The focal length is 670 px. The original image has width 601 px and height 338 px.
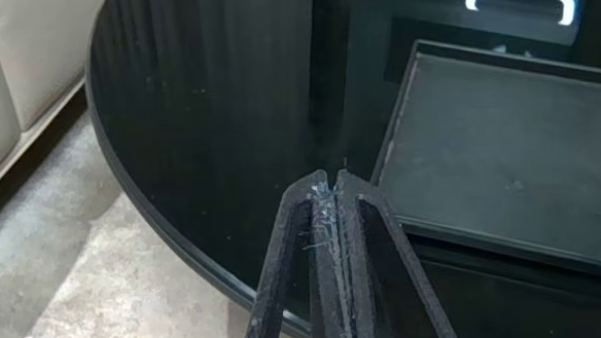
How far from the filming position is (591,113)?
2.003ft

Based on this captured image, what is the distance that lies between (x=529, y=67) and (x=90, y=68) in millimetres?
422

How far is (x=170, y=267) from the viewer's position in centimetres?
103.3

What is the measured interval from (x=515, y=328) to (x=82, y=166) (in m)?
0.94

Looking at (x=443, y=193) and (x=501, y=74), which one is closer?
(x=443, y=193)

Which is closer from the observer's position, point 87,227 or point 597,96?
point 597,96

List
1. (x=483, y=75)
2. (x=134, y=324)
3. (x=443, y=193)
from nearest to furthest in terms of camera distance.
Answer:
(x=443, y=193) < (x=483, y=75) < (x=134, y=324)

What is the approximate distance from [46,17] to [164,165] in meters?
0.62

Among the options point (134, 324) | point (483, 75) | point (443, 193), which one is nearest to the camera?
point (443, 193)

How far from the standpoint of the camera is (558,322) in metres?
0.44

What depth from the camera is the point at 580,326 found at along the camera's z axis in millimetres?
440

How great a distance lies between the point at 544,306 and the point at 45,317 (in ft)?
2.46

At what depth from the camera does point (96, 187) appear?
1.16 m

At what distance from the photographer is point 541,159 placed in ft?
1.84

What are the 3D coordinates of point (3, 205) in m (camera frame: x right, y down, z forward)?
(-0.510, 0.065, 1.130)

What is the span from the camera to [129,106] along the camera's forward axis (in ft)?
2.03

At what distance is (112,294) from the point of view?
99.2 centimetres

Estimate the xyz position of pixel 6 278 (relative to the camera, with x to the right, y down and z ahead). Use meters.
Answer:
(-0.456, 0.171, 1.012)

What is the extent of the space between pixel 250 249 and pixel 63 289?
62.1cm

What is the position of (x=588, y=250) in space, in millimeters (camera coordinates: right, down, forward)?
(205, 59, 487)

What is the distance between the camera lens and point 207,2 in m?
0.77

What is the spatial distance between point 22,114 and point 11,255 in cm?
22.5
